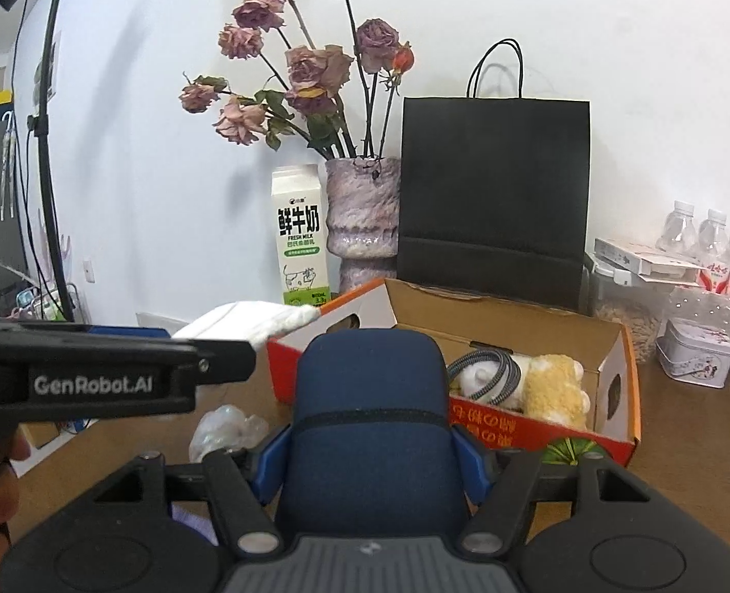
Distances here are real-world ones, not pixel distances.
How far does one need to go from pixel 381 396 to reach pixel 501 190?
1.280 ft

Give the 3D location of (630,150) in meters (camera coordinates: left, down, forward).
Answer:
(-0.383, -0.228, 0.429)

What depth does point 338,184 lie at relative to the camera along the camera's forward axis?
20.74 inches

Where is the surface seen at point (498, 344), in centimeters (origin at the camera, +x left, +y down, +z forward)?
(-16.9, 5.9, 46.2)

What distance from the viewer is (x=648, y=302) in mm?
382

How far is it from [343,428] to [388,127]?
578mm

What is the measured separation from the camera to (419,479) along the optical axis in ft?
0.348

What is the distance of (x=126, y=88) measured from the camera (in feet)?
2.803

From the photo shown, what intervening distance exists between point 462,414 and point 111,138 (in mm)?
1272

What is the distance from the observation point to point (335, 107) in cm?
44.9

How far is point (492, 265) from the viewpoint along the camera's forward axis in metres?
0.476

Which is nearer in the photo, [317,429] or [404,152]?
[317,429]

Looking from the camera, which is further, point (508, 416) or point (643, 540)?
point (508, 416)

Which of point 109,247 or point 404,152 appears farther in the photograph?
point 109,247

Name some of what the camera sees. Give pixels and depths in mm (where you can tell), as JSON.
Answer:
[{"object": "dark blue pouch", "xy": [371, 423], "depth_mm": 123}, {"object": "crumpled clear plastic wrap", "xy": [227, 426]}, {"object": "brown table", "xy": [699, 454]}, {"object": "yellow plush toy", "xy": [555, 387], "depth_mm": 279}]

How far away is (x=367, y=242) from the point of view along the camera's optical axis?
537 millimetres

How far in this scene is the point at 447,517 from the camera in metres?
0.098

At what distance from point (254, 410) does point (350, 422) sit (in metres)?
0.270
